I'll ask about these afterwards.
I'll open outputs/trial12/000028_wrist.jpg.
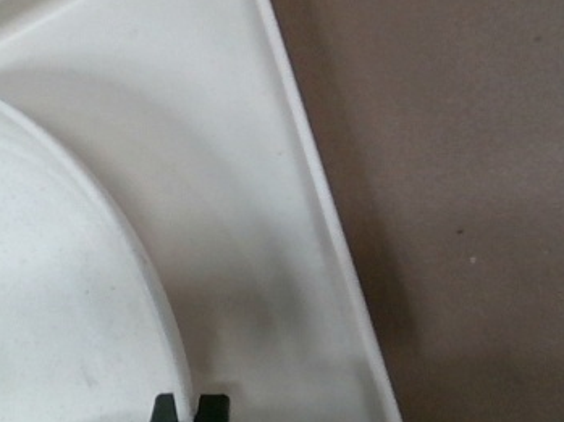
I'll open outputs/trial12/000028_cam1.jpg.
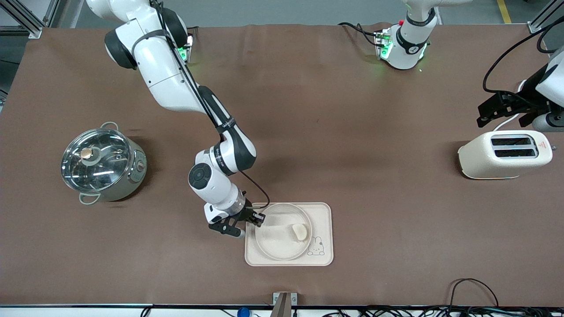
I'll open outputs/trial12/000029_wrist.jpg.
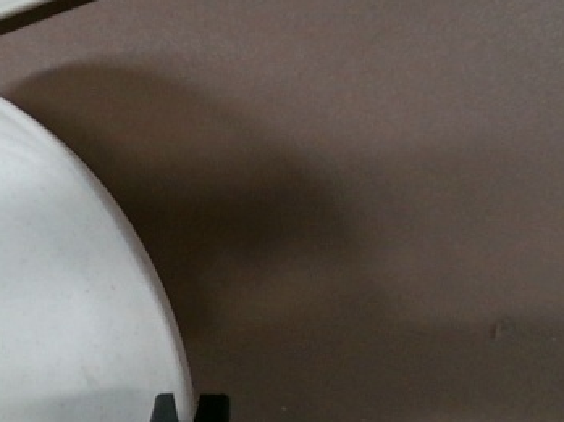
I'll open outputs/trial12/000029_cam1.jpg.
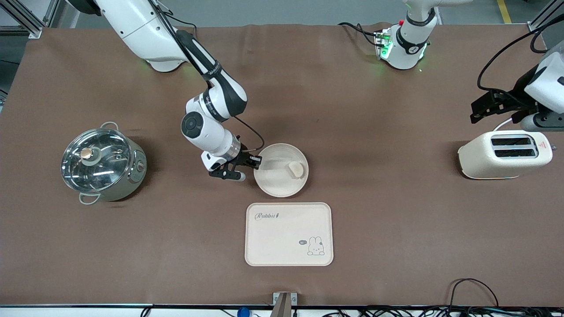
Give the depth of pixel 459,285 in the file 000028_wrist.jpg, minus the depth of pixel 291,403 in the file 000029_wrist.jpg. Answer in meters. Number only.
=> -0.044
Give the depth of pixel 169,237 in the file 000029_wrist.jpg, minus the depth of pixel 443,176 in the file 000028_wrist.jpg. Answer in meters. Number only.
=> 0.043
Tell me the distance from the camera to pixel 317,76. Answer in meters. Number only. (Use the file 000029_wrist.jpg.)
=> 0.178
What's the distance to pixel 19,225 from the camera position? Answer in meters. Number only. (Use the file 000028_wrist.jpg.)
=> 0.182
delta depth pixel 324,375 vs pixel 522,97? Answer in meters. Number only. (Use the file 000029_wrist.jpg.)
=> 0.028
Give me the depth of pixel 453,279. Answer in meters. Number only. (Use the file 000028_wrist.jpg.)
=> 0.154
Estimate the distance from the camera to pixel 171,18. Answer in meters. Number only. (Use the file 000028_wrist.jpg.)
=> 0.174
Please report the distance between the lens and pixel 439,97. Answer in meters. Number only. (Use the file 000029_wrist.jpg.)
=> 0.170
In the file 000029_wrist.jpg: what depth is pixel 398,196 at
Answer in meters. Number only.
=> 0.178
